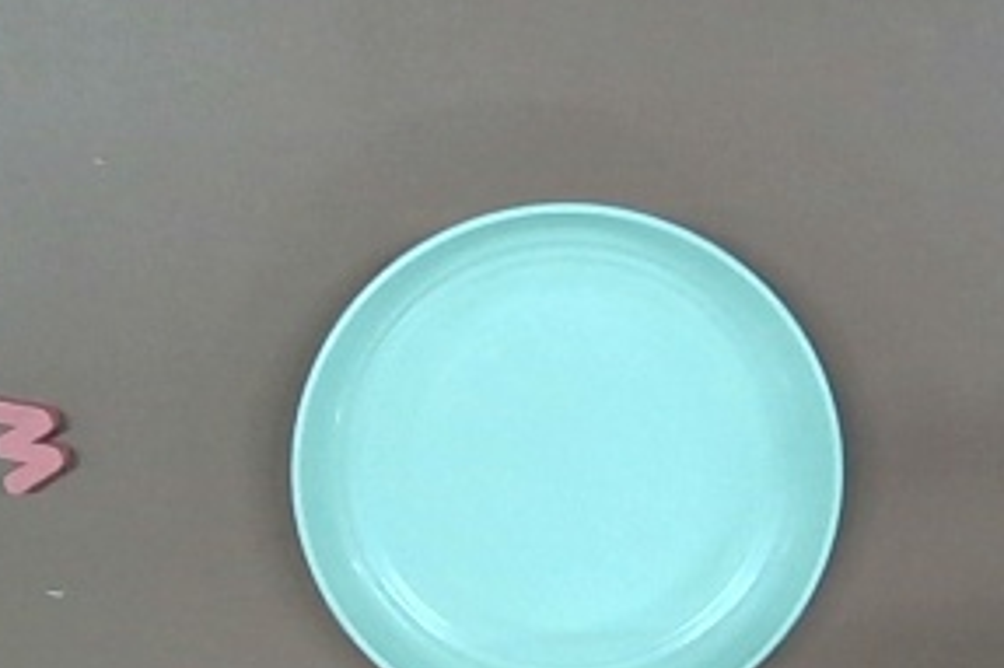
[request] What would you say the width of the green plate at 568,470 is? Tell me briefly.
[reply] The green plate at 568,470 is approximately 201 millimeters in width.
